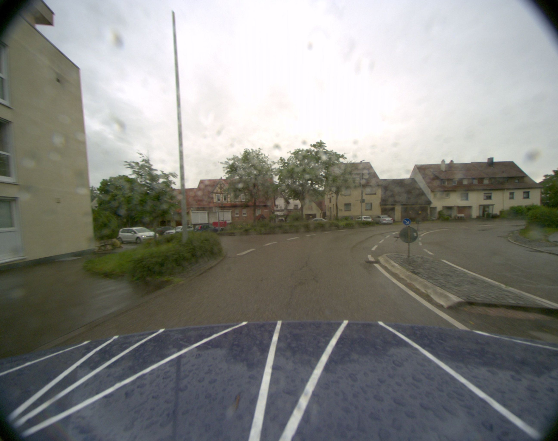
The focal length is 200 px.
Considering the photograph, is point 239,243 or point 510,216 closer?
point 239,243

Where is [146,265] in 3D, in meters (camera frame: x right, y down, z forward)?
(-3.56, 1.12, 5.20)

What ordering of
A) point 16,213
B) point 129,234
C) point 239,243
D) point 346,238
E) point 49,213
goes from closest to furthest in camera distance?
1. point 16,213
2. point 49,213
3. point 239,243
4. point 346,238
5. point 129,234

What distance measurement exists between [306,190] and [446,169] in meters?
30.5

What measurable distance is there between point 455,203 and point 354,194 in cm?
1776

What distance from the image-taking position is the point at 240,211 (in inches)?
1465

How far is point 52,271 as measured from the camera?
846cm

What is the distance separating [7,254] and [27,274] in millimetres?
956

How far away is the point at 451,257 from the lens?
842 centimetres

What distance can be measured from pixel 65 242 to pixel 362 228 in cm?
2435

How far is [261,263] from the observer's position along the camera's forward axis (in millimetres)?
7329

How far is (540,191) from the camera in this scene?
37585 mm

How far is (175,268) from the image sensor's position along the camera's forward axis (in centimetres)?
539

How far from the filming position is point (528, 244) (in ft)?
37.8

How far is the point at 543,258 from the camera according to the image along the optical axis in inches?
337

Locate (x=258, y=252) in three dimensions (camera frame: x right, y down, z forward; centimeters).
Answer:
(-105, 145, 954)

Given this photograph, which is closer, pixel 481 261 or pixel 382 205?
pixel 481 261

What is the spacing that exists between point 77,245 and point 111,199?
113 ft

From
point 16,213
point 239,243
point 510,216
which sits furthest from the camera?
point 510,216

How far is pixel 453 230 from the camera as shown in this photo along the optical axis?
2054cm

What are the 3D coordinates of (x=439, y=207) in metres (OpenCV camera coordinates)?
(28.50, -2.73, 35.05)

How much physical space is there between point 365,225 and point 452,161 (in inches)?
1201

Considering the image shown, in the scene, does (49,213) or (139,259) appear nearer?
(139,259)
